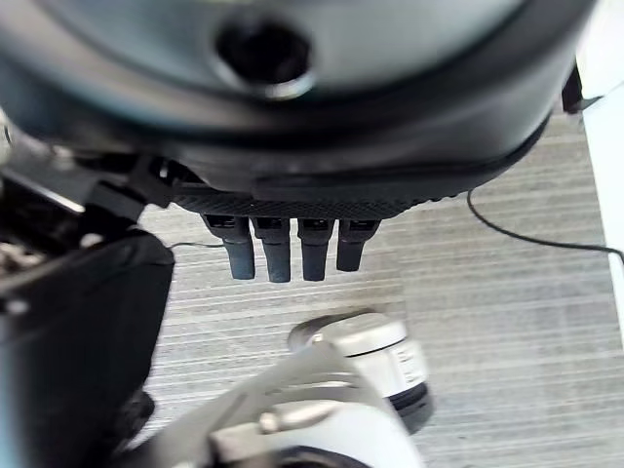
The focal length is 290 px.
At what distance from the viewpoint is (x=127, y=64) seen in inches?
1.71

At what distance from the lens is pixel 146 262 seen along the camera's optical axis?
0.06 metres

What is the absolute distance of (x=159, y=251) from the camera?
2.50 inches

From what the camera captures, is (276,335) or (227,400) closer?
(227,400)

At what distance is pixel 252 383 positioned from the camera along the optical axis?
0.11 metres

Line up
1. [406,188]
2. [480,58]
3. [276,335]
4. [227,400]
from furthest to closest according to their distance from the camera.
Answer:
1. [276,335]
2. [227,400]
3. [406,188]
4. [480,58]

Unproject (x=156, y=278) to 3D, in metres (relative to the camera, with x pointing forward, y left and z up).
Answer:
(0.063, 0.033, -0.007)

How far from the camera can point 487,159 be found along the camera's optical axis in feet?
0.21

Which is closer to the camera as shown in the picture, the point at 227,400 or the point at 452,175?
the point at 452,175

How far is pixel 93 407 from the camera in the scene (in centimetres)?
6.6

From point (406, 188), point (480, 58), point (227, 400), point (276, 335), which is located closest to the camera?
point (480, 58)

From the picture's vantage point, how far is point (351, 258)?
0.553 feet

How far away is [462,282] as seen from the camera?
0.56m

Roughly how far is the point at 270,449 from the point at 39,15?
9.6cm

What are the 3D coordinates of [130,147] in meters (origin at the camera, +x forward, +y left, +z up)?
(0.053, 0.032, 0.018)

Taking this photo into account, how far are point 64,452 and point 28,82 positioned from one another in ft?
0.24

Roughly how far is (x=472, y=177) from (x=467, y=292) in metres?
0.57

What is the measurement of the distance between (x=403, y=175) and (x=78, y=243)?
0.215 ft

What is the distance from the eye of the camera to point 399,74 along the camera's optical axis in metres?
0.05

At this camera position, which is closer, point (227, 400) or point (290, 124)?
point (290, 124)

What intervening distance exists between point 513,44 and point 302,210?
2.22 inches

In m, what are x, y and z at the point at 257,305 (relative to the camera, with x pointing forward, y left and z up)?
(0.583, 0.105, -0.120)
